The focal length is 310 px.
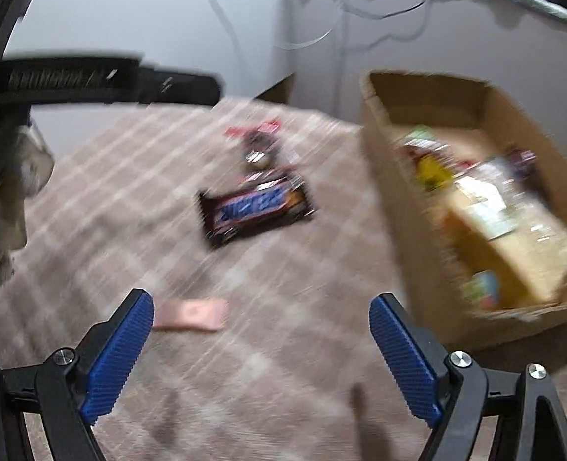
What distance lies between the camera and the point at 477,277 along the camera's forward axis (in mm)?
150

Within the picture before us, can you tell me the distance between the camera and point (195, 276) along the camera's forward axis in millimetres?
203

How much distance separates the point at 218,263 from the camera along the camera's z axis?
21.0 centimetres

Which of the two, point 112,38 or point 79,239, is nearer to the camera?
point 79,239

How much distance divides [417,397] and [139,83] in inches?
5.49

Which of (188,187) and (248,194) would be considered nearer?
(248,194)

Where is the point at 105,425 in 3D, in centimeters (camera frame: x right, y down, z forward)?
(-10.1, 11.8, 13.0)

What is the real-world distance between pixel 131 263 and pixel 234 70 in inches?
19.17

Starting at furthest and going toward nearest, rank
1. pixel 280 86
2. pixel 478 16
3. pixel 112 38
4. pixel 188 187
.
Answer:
pixel 280 86, pixel 478 16, pixel 112 38, pixel 188 187

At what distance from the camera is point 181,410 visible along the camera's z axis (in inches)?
5.58

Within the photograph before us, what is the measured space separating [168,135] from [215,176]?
0.345ft

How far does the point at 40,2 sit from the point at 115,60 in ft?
1.087

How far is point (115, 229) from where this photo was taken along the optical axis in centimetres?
23.2

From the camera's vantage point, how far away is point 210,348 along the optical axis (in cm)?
16.8

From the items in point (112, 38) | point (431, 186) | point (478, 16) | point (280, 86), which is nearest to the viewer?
point (431, 186)

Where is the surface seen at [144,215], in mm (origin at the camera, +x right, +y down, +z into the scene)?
(-119, -12, 242)

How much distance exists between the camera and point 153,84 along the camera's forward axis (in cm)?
11.7

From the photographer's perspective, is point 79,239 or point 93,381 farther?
point 79,239

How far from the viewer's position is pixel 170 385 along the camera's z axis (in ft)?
0.498

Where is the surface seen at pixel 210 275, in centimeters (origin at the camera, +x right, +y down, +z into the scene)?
(-4.9, 3.1, 20.4)

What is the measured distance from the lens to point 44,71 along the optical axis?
2.59 inches

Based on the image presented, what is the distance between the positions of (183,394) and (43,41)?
405 mm

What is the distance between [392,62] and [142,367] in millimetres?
701
